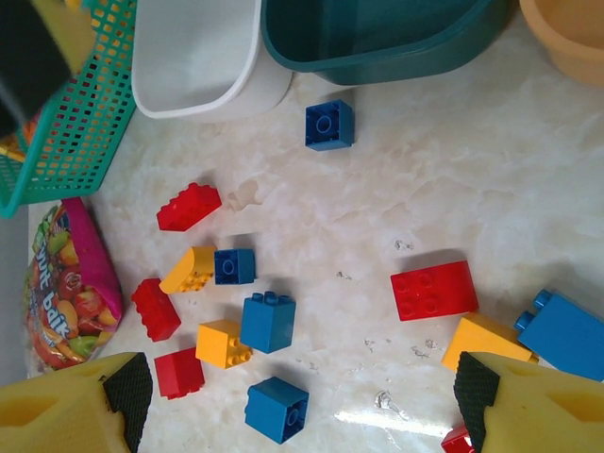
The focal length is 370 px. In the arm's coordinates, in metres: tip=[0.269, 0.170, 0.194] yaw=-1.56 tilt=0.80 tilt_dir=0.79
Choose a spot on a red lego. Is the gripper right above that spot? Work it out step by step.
Red lego: pixel (439, 290)
Spot straight below the gripper: (460, 304)
Offset right in the image ~ -0.012 m
Offset up in the image ~ 0.009 m
Image right, in the arm's axes = (cos(yaw), sin(yaw)) = (cos(-1.56), sin(-1.56)) = (0.011, -1.000)
Image up, in the arm's axes = (-sin(yaw), cos(yaw)) = (1.000, 0.011)
Move = offset right * image right + offset up * image up = -0.012 * (0.011, -1.000) + 0.009 * (1.000, 0.011) = (0.009, 0.012) m
Goal = tip + move = (0.269, 0.170) + (0.009, 0.012) = (0.278, 0.182) m
Length of the move = sqrt(0.009**2 + 0.012**2) = 0.015 m
Lined up (within 0.02 m)? 0.015 < 0.02, so yes
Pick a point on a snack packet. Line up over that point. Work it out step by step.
Snack packet: pixel (72, 301)
Spot straight below the gripper: (460, 304)
Offset right in the image ~ -0.428 m
Offset up in the image ~ -0.018 m
Image right, in the arm's axes = (cos(yaw), sin(yaw)) = (cos(-1.56), sin(-1.56)) = (0.011, -1.000)
Image up, in the arm's axes = (-sin(yaw), cos(yaw)) = (1.000, 0.011)
Move = offset right * image right + offset up * image up = -0.428 * (0.011, -1.000) + (-0.018) * (1.000, 0.011) = (-0.023, 0.428) m
Goal = tip + move = (0.269, 0.170) + (-0.023, 0.428) = (0.246, 0.598) m
Length of the move = sqrt((-0.023)**2 + 0.428**2) = 0.429 m
Already lined up (within 0.02 m)? 0.429 >= 0.02, so no
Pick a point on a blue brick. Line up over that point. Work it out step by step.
Blue brick: pixel (276, 410)
Spot straight below the gripper: (460, 304)
Offset right in the image ~ -0.134 m
Offset up in the image ~ -0.088 m
Image right, in the arm's axes = (cos(yaw), sin(yaw)) = (cos(-1.56), sin(-1.56)) = (0.011, -1.000)
Image up, in the arm's axes = (-sin(yaw), cos(yaw)) = (1.000, 0.011)
Move = offset right * image right + offset up * image up = -0.134 * (0.011, -1.000) + (-0.088) * (1.000, 0.011) = (-0.089, 0.133) m
Goal = tip + move = (0.269, 0.170) + (-0.089, 0.133) = (0.180, 0.303) m
Length of the move = sqrt((-0.089)**2 + 0.133**2) = 0.160 m
Already lined up (within 0.02 m)? 0.160 >= 0.02, so no
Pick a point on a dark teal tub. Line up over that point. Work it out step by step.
Dark teal tub: pixel (351, 41)
Spot straight below the gripper: (460, 304)
Offset right in the image ~ -0.075 m
Offset up in the image ~ 0.203 m
Image right, in the arm's axes = (cos(yaw), sin(yaw)) = (cos(-1.56), sin(-1.56)) = (0.011, -1.000)
Image up, in the arm's axes = (-sin(yaw), cos(yaw)) = (1.000, 0.011)
Move = offset right * image right + offset up * image up = -0.075 * (0.011, -1.000) + 0.203 * (1.000, 0.011) = (0.202, 0.077) m
Goal = tip + move = (0.269, 0.170) + (0.202, 0.077) = (0.471, 0.247) m
Length of the move = sqrt(0.202**2 + 0.077**2) = 0.216 m
Already lined up (within 0.02 m)? 0.216 >= 0.02, so no
